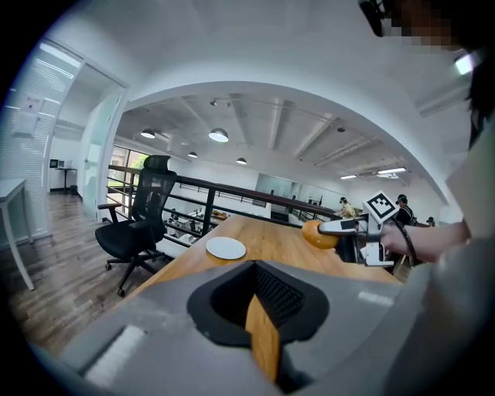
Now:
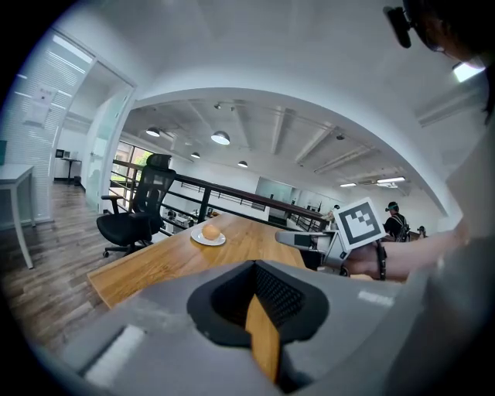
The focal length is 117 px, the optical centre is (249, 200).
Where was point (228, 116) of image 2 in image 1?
[225, 112]
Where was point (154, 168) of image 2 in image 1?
[152, 170]
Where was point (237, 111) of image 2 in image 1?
[234, 107]
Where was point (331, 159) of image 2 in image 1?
[330, 152]
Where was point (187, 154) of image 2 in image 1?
[184, 154]
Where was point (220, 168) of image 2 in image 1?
[219, 166]
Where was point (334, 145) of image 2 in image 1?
[334, 137]
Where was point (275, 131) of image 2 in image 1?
[273, 126]
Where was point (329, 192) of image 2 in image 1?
[329, 185]
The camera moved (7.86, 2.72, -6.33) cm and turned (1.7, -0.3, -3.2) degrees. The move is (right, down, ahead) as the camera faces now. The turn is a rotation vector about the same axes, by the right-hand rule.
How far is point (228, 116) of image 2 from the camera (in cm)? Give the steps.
Match in image 1: (225, 112)
Lens distortion: too large to triangulate
Depth by eye ≈ 352.5 cm
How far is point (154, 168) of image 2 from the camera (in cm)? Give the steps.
Match in image 1: (152, 170)
Lens distortion: too large to triangulate
Depth by eye ≈ 100.2 cm
